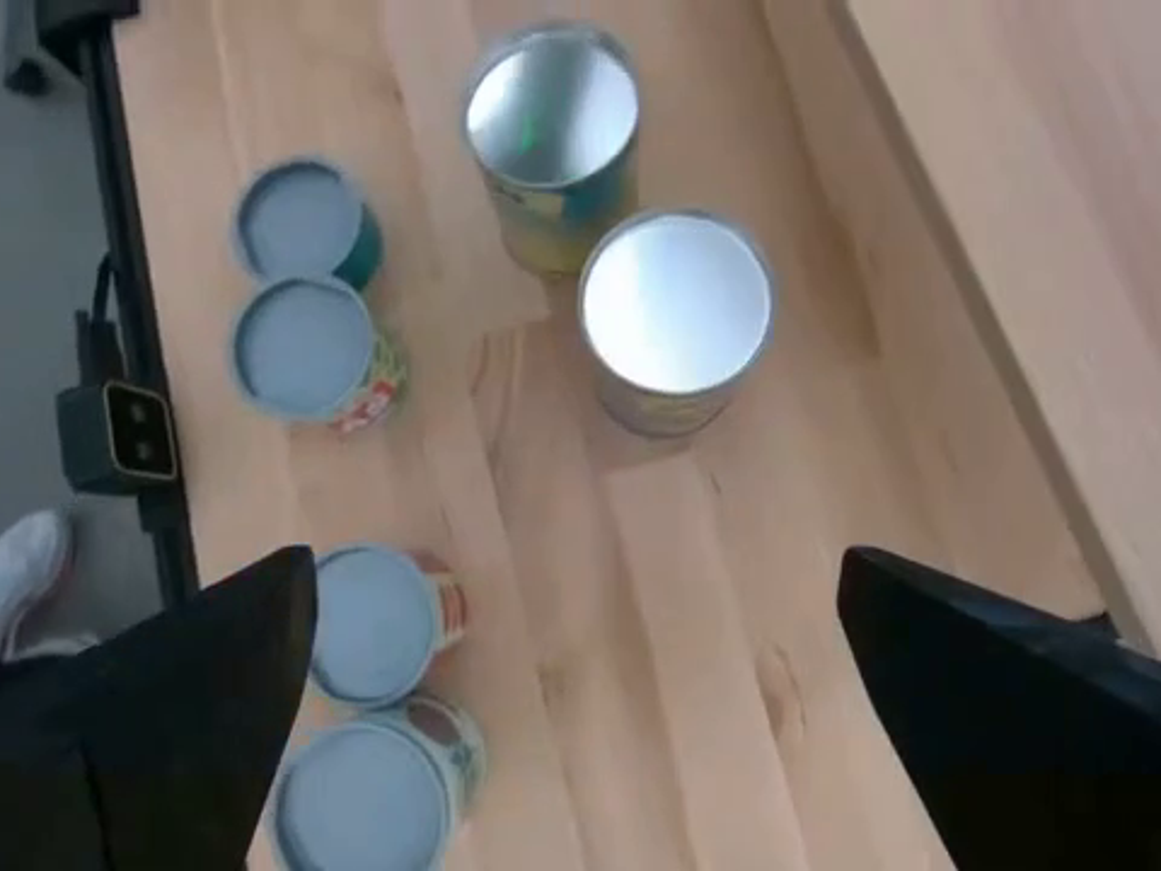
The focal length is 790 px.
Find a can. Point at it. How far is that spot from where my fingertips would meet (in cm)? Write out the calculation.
Where the fingertips would meet: at (592, 575), depth ≈ 10.9 cm
Can: at (552, 100), depth ≈ 28.9 cm
Forward = object depth - fingertip depth = 28.9 - 10.9 = 18.0 cm
Right of the fingertips ≈ 0.3 cm
Down from the fingertips ≈ -14.4 cm
Distance = sqrt(forward^2 + right^2 + down^2) = sqrt(18.0^2 + 0.3^2 + (-14.4)^2) = 23.1 cm
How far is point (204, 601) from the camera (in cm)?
8.5
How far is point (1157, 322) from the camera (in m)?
0.20
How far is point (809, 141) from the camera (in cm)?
36.9
